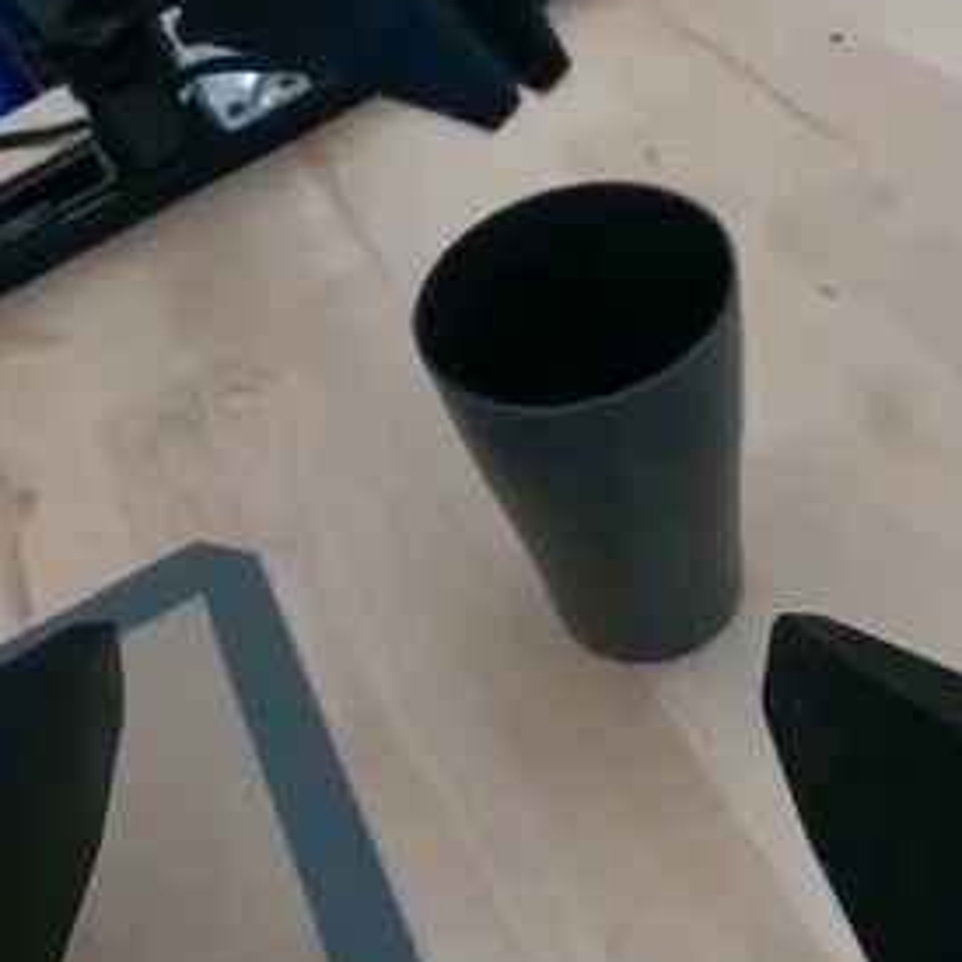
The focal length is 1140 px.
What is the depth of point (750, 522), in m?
0.362
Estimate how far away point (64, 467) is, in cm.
49.6
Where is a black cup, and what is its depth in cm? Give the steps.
Location: (578, 299)
Endpoints: (456, 421), (739, 421)
Size in pixels = 739 - 456 = 283 px
Actual size ~ 6.9 cm
Distance = focal length * actual size / size in pixels = 1140 * 6.9 / 283 = 27.8 cm
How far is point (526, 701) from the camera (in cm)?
35.2
